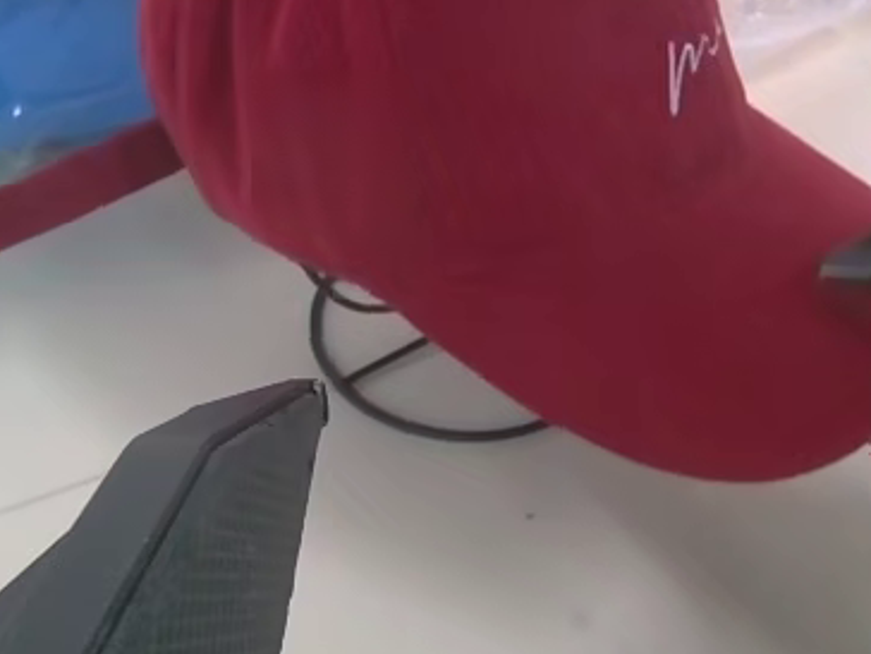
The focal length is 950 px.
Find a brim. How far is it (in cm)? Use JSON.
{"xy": [683, 338], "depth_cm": 23.5}
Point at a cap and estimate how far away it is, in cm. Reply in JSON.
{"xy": [436, 56], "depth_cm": 22.2}
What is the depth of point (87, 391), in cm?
34.5
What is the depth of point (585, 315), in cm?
23.7
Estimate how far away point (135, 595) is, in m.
0.062
